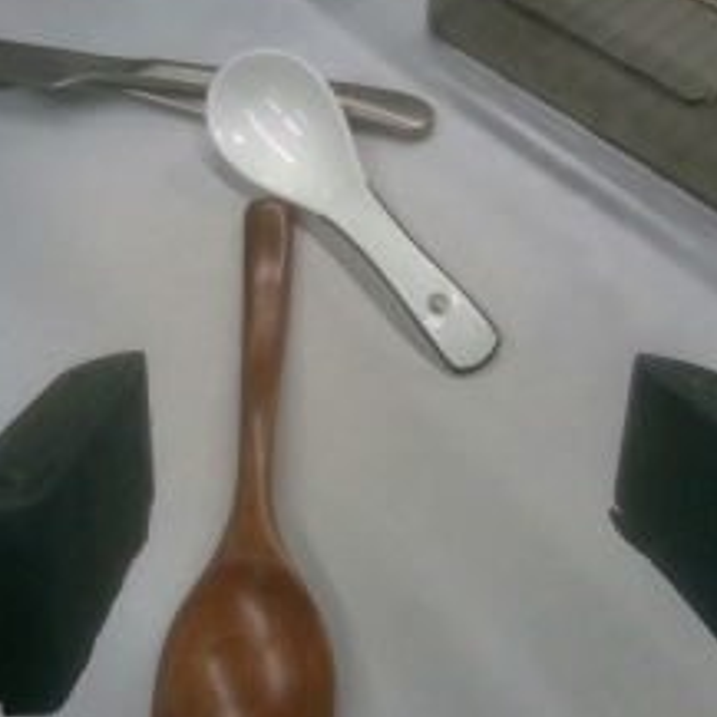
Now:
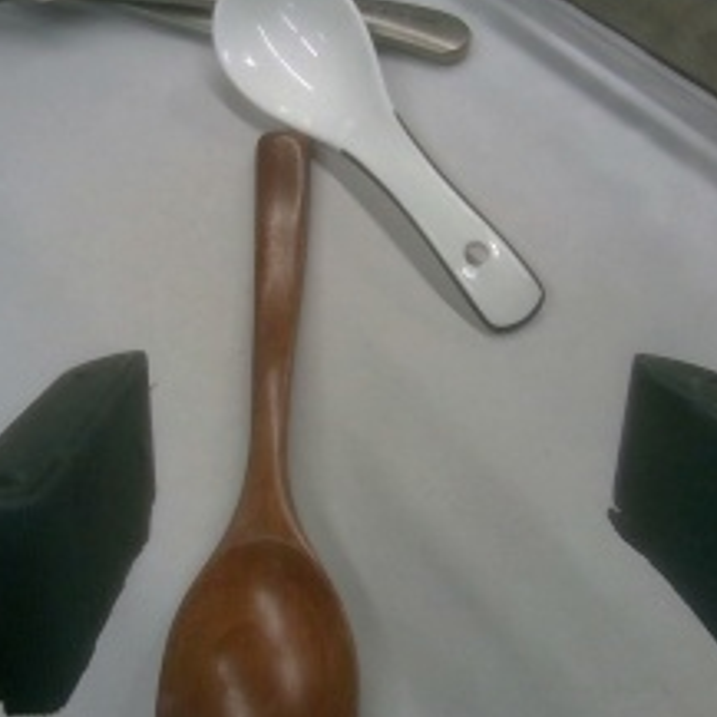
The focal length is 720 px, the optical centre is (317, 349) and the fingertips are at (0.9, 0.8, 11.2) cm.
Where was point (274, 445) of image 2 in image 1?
[259, 474]
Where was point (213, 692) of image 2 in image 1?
[204, 697]
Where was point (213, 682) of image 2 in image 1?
[204, 688]
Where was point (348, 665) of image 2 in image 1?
[327, 672]
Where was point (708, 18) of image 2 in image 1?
[638, 100]
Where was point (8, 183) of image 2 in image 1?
[19, 244]
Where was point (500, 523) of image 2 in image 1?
[466, 542]
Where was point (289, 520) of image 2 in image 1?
[272, 541]
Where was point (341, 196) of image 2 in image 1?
[320, 255]
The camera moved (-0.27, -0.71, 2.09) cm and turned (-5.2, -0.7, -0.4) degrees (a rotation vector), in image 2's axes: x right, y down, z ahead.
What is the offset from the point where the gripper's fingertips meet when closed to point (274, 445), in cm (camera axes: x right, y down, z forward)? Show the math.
In image 1: (259, 474)
Lens distortion: small
Corrected for the turn = (259, 474) rotated by (5.2, 0.7, 0.4) degrees = (268, 407)
Shift in y = 407 − 445 = -38 px
Pixels from centre = 407 − 349 = 58 px
Depth = (focal length × move down − pixels from centre × move ahead) / shift = (720 × (-0.71) − 58 × 2.09) / (-38) = (-511.2 − 121.22) / (-38) = -632.42 / (-38) = 16.6 cm
Right of the camera = (x − centre x) × depth / focal length = (274 − 317) × 16.6 / 720 = -1.0 cm
Down from the camera = (y − centre y) × depth / focal length = (445 − 349) × 16.6 / 720 = 2.2 cm
Offset = (right, down, depth) − fingertips = (-1.0, 2.2, 16.6) − (0.9, 0.8, 11.2) = (-1.9, 1.4, 5.4) cm
Between the fingers? no
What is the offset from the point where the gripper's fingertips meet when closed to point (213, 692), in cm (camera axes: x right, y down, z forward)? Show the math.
In image 1: (204, 697)
Lens distortion: small
Corrected for the turn = (204, 697) rotated by (5.2, 0.7, 0.4) degrees = (215, 618)
Shift in y = 618 − 692 = -74 px
Pixels from centre = 618 − 349 = 269 px
Depth = (focal length × move down − pixels from centre × move ahead) / shift = (720 × (-0.71) − 269 × 2.09) / (-74) = (-511.2 − 562.21) / (-74) = -1073.41 / (-74) = 14.5 cm
Right of the camera = (x − centre x) × depth / focal length = (213 − 317) × 14.5 / 720 = -2.1 cm
Down from the camera = (y − centre y) × depth / focal length = (692 − 349) × 14.5 / 720 = 6.9 cm
Offset = (right, down, depth) − fingertips = (-2.1, 6.9, 14.5) − (0.9, 0.8, 11.2) = (-3.0, 6.1, 3.3) cm
Between the fingers? no
